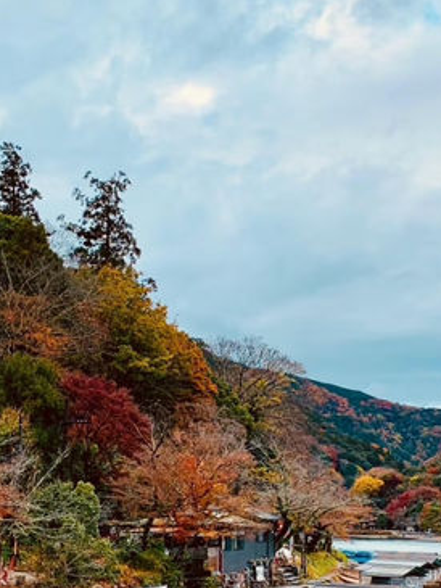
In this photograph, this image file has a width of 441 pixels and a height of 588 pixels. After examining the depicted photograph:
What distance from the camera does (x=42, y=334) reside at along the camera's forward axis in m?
44.7

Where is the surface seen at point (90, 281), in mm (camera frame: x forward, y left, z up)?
(53547, 7599, 623)

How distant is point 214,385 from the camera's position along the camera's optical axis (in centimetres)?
6006

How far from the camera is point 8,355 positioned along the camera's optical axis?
146ft

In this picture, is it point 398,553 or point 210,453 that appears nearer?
point 210,453

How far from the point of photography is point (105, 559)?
34.5 metres

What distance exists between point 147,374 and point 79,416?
9888 millimetres

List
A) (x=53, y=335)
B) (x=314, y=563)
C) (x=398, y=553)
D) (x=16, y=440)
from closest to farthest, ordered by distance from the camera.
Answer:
(x=16, y=440)
(x=53, y=335)
(x=314, y=563)
(x=398, y=553)

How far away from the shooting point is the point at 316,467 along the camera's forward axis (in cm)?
6699

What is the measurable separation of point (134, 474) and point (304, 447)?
117 feet

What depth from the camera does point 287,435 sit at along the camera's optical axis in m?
71.0

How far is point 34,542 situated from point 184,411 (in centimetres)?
2133

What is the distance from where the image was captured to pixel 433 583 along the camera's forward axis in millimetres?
53226

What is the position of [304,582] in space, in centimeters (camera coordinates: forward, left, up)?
(4850, -473, -1625)

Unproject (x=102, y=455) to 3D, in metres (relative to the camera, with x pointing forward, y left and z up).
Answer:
(44.59, 5.93, -8.16)

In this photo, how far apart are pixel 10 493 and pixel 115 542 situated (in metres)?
15.7

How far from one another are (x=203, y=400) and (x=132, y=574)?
17185 mm

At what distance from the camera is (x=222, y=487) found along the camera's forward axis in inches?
1660

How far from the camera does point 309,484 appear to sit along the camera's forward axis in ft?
182

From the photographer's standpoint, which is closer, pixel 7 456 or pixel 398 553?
pixel 7 456

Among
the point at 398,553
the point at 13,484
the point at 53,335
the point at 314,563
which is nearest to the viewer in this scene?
the point at 13,484

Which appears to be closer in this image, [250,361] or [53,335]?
[53,335]

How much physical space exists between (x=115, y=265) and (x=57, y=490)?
3245cm
